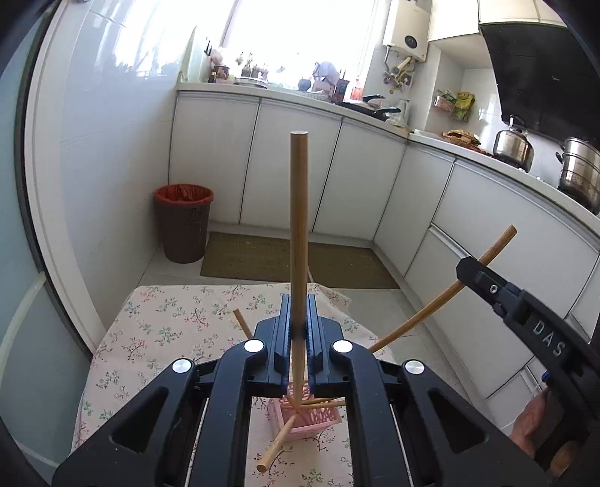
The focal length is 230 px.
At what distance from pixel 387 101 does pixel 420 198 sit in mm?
949

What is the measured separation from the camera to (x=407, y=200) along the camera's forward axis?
3.603 ft

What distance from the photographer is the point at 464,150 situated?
2.295 ft

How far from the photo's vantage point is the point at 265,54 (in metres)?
1.209

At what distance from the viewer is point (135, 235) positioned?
0.711 meters

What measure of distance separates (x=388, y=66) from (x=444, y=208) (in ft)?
4.002

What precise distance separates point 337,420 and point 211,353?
252mm

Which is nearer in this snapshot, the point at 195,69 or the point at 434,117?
the point at 195,69

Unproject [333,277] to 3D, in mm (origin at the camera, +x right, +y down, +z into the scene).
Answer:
(159, 158, 1115)

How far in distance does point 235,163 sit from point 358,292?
84.3 cm

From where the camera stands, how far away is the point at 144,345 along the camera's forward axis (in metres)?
0.327

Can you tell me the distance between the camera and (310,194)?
1.171m

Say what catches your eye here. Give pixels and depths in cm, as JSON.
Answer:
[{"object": "white cabinets", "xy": [272, 168], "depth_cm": 106.5}, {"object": "pink perforated basket", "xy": [319, 418], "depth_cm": 24.0}, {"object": "red liner", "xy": [185, 193], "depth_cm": 96.3}, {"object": "floral tablecloth", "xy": [169, 330], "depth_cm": 37.6}, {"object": "wooden chopstick", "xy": [299, 217], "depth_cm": 8.7}]

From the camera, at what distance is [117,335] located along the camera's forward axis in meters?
0.317

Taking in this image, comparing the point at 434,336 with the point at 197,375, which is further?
the point at 434,336

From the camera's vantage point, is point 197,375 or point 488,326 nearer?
point 197,375

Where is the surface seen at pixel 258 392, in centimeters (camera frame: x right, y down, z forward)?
(-1.4, 5.1, 6.8)

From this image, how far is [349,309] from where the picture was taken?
94.5 centimetres
